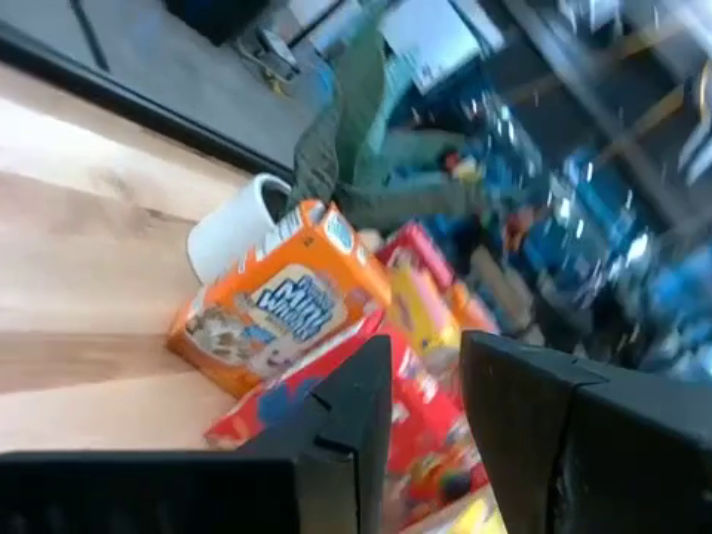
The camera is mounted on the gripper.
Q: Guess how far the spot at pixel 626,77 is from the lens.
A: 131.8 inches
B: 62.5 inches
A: A
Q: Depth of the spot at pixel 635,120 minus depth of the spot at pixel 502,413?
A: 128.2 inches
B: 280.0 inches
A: A
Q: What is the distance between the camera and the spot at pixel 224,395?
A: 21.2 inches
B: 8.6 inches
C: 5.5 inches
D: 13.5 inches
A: D
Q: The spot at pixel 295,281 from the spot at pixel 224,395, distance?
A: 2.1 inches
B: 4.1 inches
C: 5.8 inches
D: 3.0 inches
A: B
